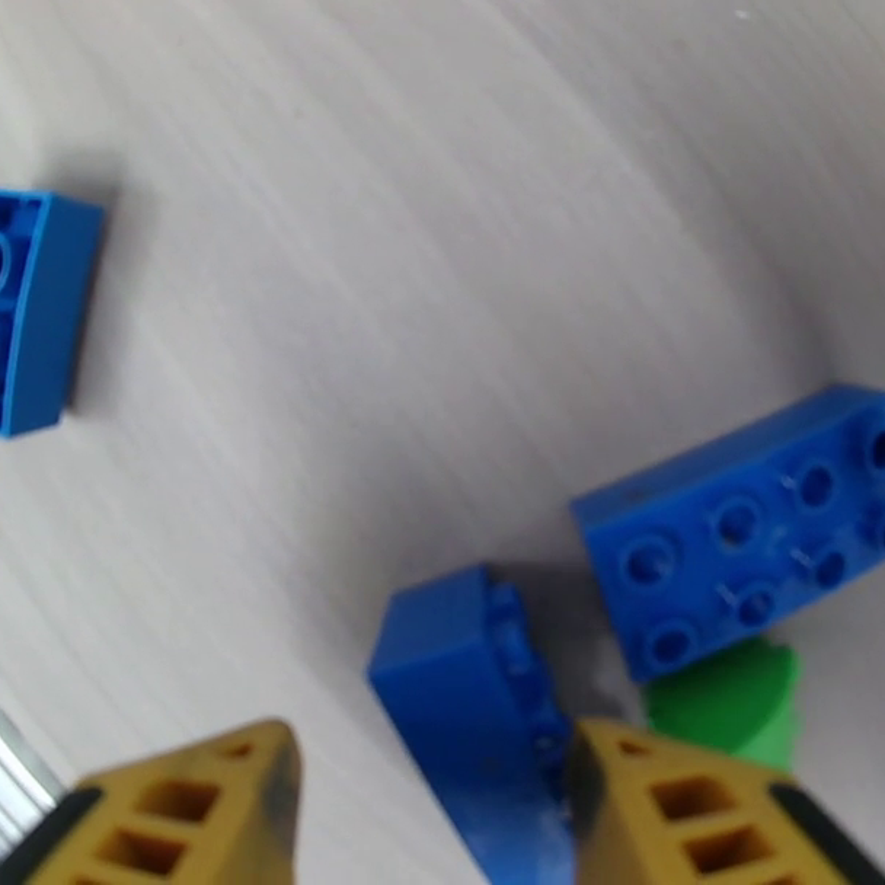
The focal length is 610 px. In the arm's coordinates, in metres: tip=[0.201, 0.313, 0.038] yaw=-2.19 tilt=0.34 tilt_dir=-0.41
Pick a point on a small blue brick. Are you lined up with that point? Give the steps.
Small blue brick: pixel (459, 680)
Where the gripper would land: (455, 749)
Error right in the picture ~ 0.000 m
Error up in the picture ~ 0.017 m
Picture right, in the arm's axes = (cos(yaw), sin(yaw)) = (cos(-2.19), sin(-2.19)) = (-0.580, -0.814)
Picture up, in the arm's axes = (-sin(yaw), cos(yaw)) = (0.814, -0.580)
Move = error right * picture right + error up * picture up = 0.000 * (-0.580, -0.814) + 0.017 * (0.814, -0.580) = (0.014, -0.010) m
Goal = tip + move = (0.201, 0.313) + (0.014, -0.010) = (0.215, 0.303) m
Distance to move = sqrt(0.014**2 + (-0.010)**2) = 0.017 m
Lined up (within 0.02 m)? 0.017 < 0.02, so yes
